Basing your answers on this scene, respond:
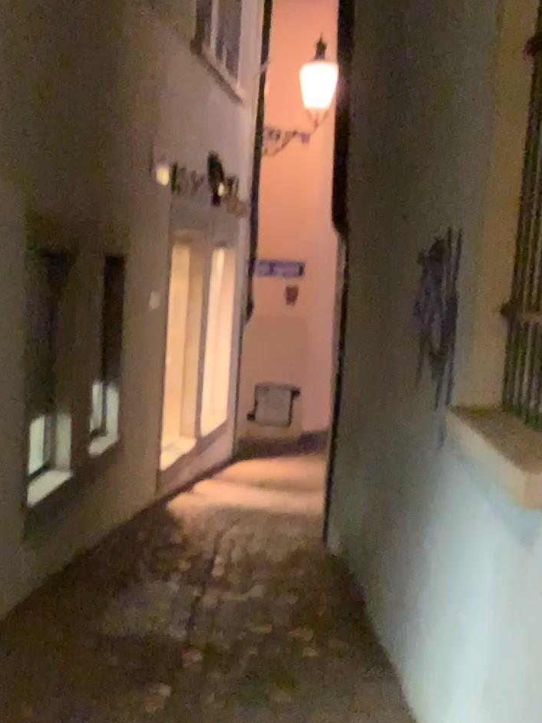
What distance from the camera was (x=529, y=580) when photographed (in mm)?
2909

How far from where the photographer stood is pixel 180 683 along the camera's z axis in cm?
473

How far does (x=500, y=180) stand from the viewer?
3.90 m

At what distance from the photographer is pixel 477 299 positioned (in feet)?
13.2

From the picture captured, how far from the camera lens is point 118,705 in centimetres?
437

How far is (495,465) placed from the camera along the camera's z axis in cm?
334
